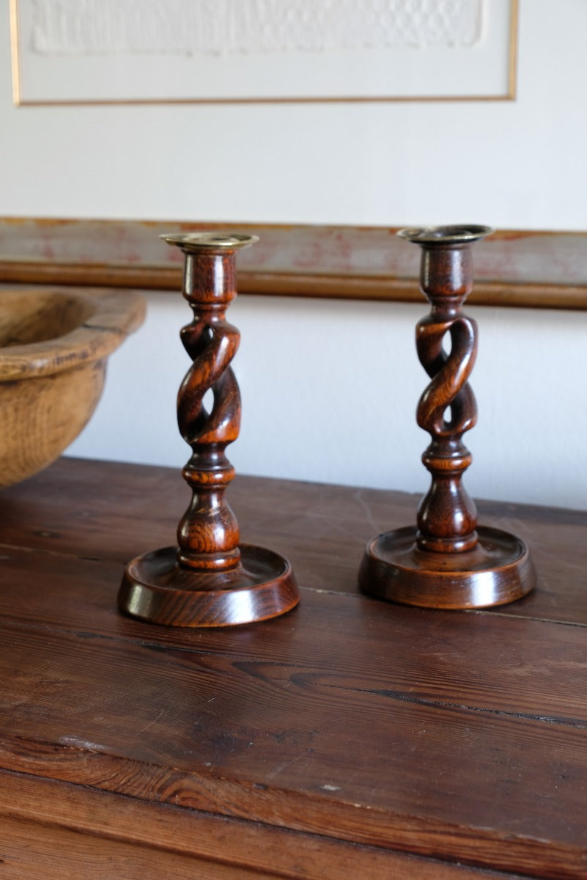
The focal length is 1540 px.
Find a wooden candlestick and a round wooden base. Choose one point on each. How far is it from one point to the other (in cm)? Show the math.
Wooden candlestick: pixel (208, 472), depth ≈ 98.9 cm
Round wooden base: pixel (208, 589), depth ≈ 99.0 cm
Offset across the image ≈ 7.5 cm
Depth offset = 99.0 − 98.9 = 0.1 cm
Total distance = √(offset across the image² + depth offset²) = √(7.5² + 0.1²) = 7.5 cm
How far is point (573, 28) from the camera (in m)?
1.19
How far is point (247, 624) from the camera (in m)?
1.00
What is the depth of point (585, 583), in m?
1.06
